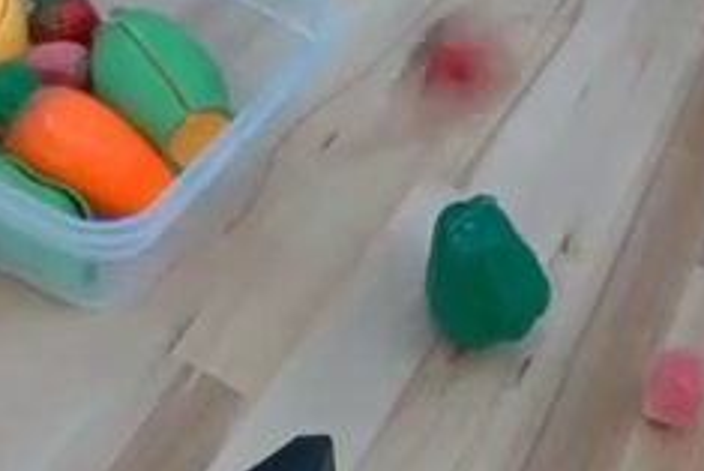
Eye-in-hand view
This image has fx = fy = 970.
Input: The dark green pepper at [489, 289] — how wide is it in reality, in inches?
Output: 1.7 inches.
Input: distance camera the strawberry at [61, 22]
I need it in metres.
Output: 0.417 metres.
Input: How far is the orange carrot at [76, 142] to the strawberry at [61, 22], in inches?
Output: 3.3 inches.
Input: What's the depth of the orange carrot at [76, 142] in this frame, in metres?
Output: 0.365 metres.
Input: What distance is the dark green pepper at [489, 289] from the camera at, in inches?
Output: 14.5 inches.
